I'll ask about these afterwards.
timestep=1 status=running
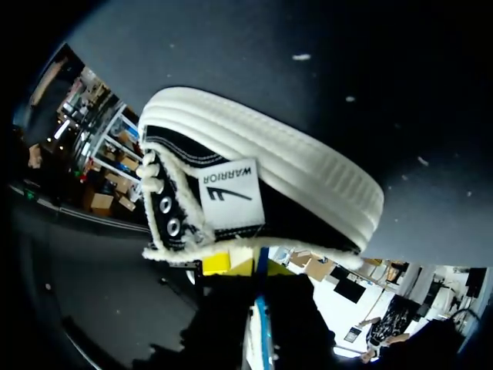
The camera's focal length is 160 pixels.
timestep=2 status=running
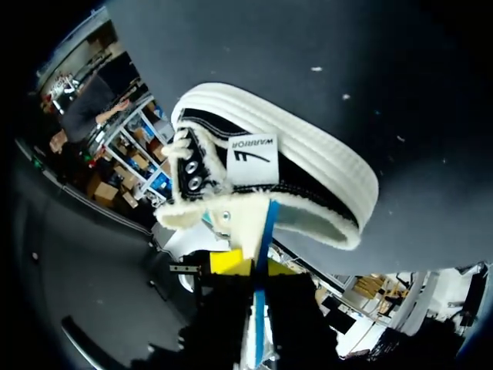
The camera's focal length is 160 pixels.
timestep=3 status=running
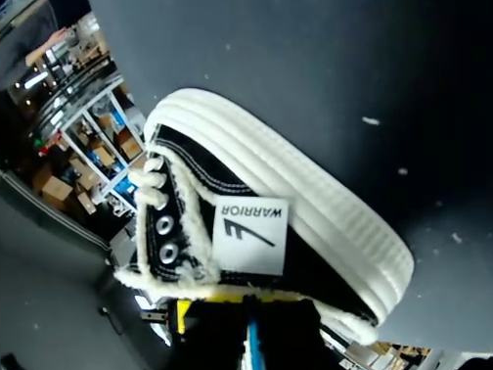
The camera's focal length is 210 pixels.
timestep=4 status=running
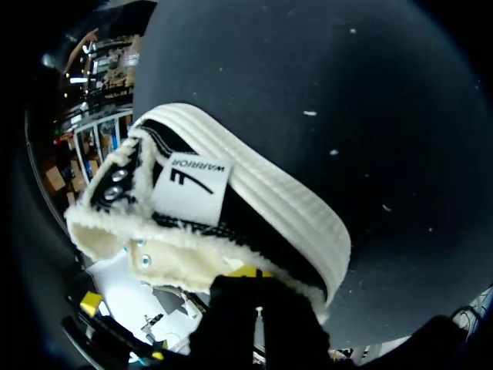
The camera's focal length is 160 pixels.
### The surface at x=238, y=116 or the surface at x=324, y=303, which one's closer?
the surface at x=324, y=303

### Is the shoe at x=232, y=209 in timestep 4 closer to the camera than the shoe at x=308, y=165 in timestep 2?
yes

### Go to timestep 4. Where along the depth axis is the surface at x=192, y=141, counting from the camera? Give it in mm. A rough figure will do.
about 94 millimetres

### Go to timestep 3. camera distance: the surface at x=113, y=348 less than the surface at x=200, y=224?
no

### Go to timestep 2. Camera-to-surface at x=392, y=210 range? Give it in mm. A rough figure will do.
about 103 millimetres

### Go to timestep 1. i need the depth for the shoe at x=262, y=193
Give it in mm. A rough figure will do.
about 83 millimetres

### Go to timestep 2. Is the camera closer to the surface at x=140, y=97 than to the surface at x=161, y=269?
yes

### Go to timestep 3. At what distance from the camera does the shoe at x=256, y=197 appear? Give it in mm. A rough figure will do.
about 99 millimetres

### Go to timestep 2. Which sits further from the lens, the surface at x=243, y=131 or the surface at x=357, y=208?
the surface at x=243, y=131

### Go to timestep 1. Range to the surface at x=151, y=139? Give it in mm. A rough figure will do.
about 113 millimetres

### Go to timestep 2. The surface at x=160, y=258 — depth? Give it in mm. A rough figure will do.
about 3625 millimetres

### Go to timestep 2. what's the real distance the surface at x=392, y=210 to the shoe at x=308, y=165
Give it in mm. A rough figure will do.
about 90 millimetres

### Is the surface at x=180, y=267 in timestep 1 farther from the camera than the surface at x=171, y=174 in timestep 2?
yes

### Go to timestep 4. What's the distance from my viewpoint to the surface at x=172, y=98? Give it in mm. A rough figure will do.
about 147 millimetres

